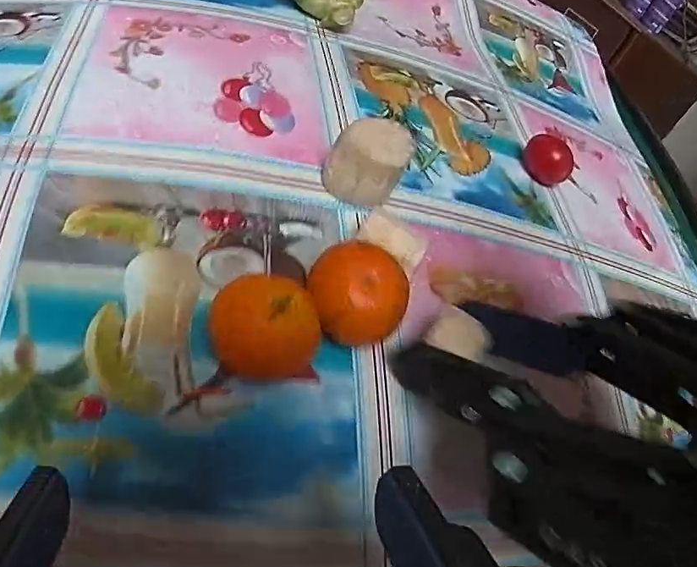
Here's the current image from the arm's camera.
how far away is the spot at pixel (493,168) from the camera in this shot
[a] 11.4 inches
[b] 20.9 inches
[a]
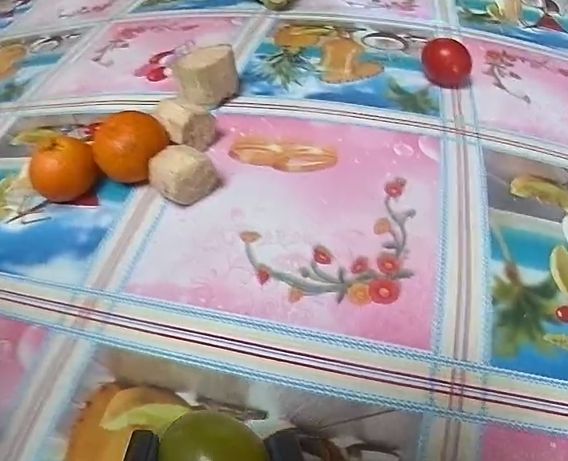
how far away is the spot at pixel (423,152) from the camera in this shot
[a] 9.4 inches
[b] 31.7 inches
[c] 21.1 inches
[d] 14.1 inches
[a]
